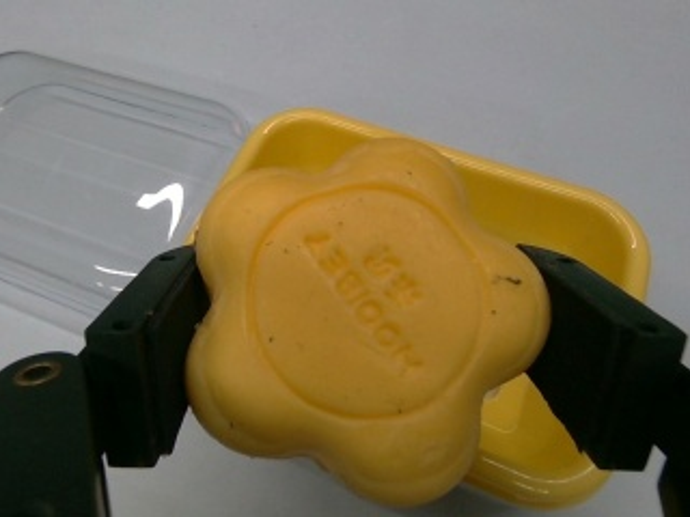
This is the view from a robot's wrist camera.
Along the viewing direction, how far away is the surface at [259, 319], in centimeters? 6.8
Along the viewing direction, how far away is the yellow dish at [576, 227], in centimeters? 15.0
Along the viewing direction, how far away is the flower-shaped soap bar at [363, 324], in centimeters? 6.7
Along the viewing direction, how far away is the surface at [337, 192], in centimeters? 7.2
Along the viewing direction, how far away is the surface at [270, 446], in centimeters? 6.7
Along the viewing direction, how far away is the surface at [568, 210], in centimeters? 14.8
